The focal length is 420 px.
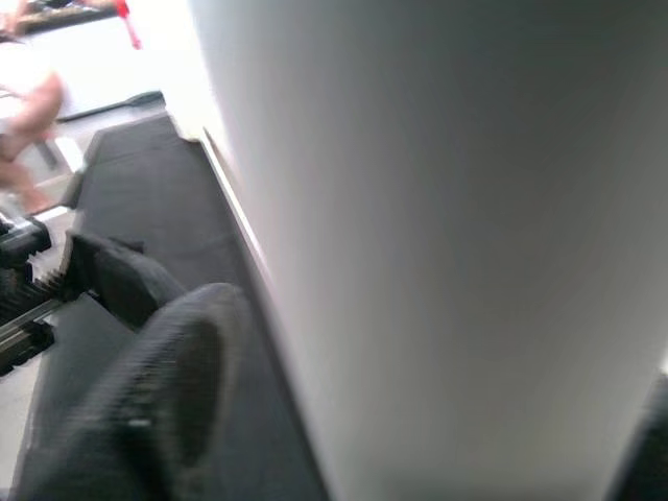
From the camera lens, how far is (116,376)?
64mm

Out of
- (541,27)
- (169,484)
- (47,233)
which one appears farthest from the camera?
(47,233)

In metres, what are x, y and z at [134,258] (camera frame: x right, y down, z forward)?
(-0.068, 0.003, 0.144)

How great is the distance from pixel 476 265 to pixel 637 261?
0.52 inches

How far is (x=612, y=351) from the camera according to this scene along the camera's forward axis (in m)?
0.041

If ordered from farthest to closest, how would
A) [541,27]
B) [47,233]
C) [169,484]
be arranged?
[47,233]
[169,484]
[541,27]

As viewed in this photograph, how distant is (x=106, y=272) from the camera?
0.147 metres

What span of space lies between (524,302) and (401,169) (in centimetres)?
1.6

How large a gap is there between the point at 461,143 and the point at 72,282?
17.0 cm

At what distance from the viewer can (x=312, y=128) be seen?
0.034 meters

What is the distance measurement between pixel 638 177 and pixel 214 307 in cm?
6.9

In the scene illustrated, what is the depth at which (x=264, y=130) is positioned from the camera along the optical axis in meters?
0.037

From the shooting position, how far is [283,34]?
31mm

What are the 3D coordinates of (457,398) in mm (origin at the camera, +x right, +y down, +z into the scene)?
(12, 15, 43)

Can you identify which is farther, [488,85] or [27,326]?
[27,326]

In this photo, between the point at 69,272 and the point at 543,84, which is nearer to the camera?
the point at 543,84

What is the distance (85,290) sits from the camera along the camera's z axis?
163mm

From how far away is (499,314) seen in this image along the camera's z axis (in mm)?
37

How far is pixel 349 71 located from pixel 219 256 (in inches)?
11.88

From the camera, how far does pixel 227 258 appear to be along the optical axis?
315mm

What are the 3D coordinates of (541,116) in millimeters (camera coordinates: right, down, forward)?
(14, -9, 29)

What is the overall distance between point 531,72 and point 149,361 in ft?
0.205

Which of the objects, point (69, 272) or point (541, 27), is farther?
point (69, 272)
